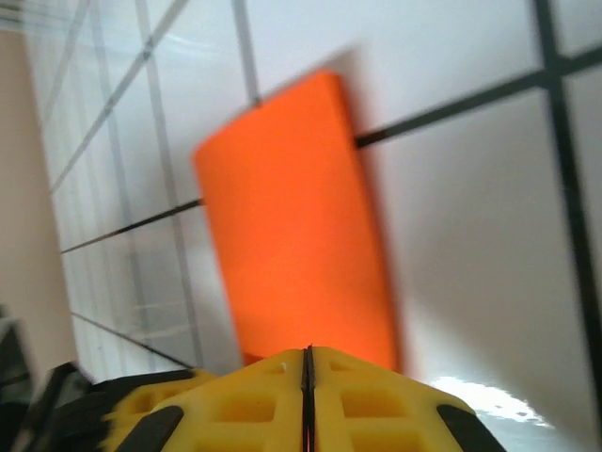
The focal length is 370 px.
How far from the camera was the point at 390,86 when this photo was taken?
0.10 metres

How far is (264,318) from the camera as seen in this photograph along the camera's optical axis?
0.531ft

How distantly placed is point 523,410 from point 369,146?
0.08 m

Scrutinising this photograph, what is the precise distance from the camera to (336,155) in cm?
11.7

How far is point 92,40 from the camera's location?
312 mm

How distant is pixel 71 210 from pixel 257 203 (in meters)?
0.44

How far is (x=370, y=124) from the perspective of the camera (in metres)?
0.11

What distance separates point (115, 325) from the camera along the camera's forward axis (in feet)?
1.26

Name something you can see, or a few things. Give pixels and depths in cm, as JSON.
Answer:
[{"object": "paper", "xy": [292, 217], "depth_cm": 13.7}]

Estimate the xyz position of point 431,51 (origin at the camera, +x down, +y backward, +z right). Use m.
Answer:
(-0.044, -0.091, 0.032)

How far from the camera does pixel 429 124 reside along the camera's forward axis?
94mm

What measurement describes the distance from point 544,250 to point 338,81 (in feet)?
0.24

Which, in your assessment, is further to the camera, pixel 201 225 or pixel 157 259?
pixel 157 259

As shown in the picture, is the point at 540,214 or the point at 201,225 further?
the point at 201,225

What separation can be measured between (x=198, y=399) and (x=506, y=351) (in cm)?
7.0

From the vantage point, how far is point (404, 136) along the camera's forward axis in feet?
0.33

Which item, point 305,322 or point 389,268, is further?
point 305,322

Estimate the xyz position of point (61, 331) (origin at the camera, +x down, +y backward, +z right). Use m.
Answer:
(0.171, -0.619, -0.403)
